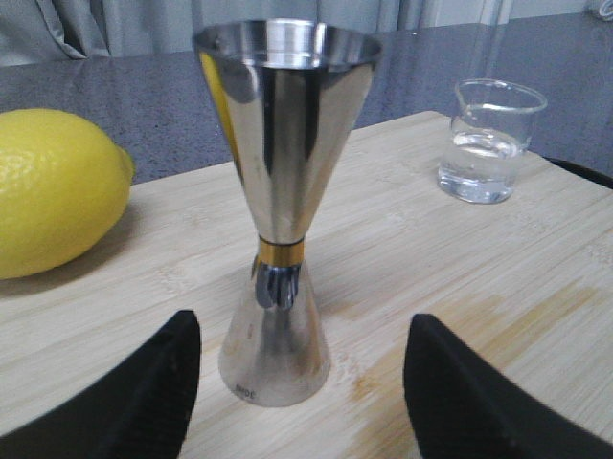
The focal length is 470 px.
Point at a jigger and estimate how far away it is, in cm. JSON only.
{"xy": [283, 220], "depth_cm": 13.2}
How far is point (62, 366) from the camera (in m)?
0.167
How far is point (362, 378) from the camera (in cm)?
17.2
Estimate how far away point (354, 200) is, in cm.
27.8
